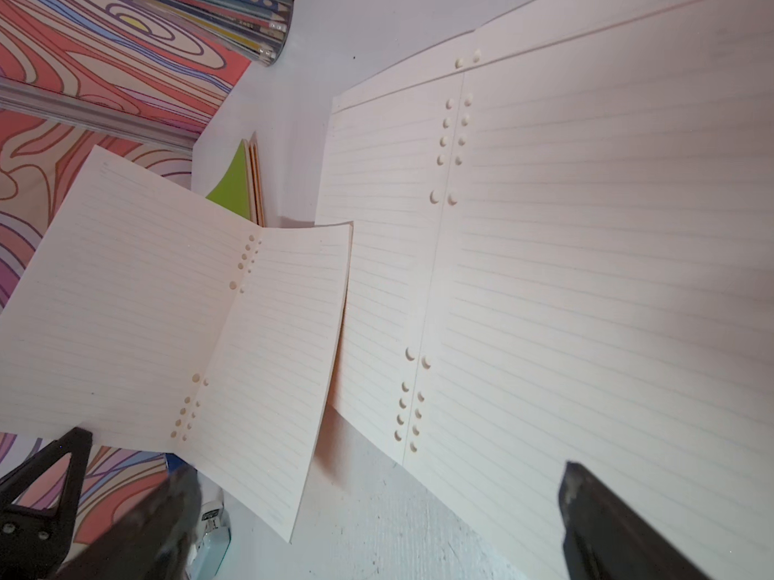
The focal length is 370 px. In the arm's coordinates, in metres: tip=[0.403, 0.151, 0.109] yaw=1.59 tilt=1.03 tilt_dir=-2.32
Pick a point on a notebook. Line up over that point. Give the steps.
Notebook: at (162, 338)
Going straight down, the gripper lands at: (560, 434)
Error right in the picture ≈ -0.305 m
Error up in the picture ≈ 0.039 m
Picture right, in the arm's axes = (cos(yaw), sin(yaw)) = (cos(1.59), sin(1.59)) = (-0.019, 1.000)
Picture up, in the arm's axes = (-sin(yaw), cos(yaw)) = (-1.000, -0.019)
Move = error right × picture right + error up × picture up = -0.305 × (-0.019, 1.000) + 0.039 × (-1.000, -0.019) = (-0.033, -0.306) m
New position = tip + move = (0.403, 0.151) + (-0.033, -0.306) = (0.370, -0.155) m
Length of the move = √((-0.033)² + (-0.306)²) = 0.308 m
Lined up to begin with (within 0.02 m)? 0.308 ≥ 0.02, so no
